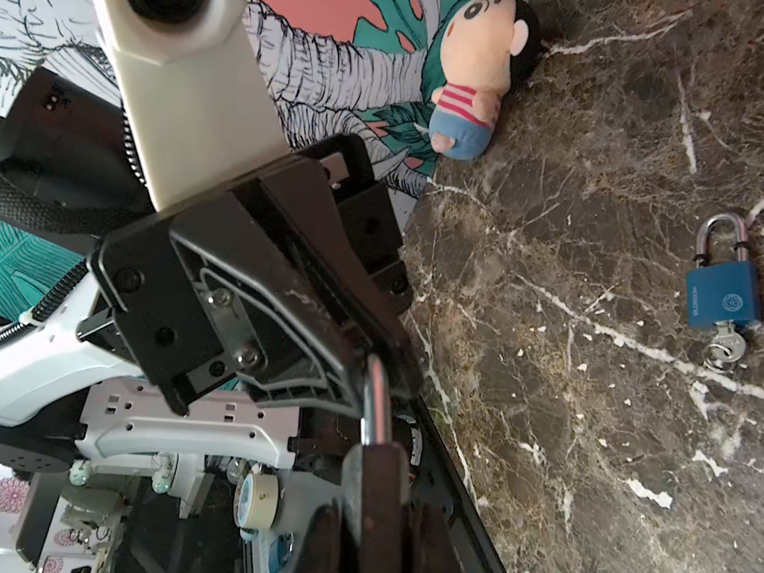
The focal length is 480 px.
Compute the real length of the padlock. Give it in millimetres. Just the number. 72
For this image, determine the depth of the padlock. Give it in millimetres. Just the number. 295
